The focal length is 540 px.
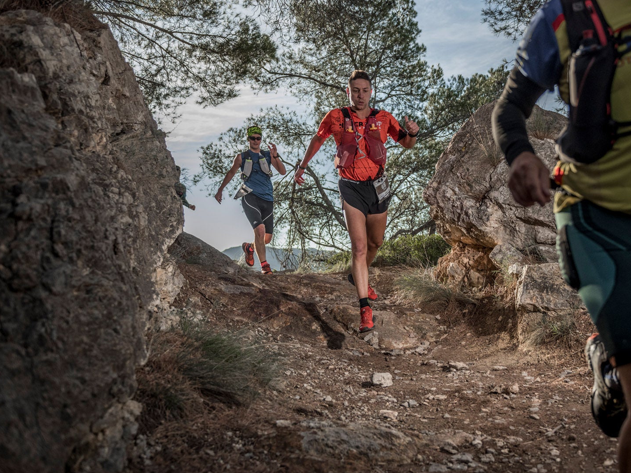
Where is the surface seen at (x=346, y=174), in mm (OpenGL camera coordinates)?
(333, 652, -5605)

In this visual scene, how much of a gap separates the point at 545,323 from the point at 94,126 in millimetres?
4196

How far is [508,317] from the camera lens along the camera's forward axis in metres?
5.82

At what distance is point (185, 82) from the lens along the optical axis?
9.13 meters

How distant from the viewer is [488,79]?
12627 mm

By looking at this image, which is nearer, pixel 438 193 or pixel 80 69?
pixel 80 69

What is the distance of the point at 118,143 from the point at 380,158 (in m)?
2.55

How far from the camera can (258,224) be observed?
32.1 ft

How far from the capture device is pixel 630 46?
169 cm

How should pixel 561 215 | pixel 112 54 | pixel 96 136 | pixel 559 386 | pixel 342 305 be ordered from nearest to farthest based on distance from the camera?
pixel 561 215 → pixel 96 136 → pixel 559 386 → pixel 112 54 → pixel 342 305

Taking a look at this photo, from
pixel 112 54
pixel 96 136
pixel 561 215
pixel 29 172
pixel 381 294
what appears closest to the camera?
pixel 561 215

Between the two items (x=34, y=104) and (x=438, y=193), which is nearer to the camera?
(x=34, y=104)

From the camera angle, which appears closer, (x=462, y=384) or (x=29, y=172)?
(x=29, y=172)

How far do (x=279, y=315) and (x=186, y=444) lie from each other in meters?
3.45

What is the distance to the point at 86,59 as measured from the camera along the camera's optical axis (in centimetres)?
352

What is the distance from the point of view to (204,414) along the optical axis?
2861 millimetres

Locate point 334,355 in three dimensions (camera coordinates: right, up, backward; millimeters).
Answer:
(192, -1127, -5196)

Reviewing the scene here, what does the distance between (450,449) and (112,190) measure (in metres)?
2.25

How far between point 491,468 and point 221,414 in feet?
4.65

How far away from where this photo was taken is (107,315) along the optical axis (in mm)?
2299

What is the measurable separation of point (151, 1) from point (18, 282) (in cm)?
721

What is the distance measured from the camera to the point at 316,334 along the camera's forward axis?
5.76 metres

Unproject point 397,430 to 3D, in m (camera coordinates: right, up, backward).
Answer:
(0.47, -1.10, -3.10)
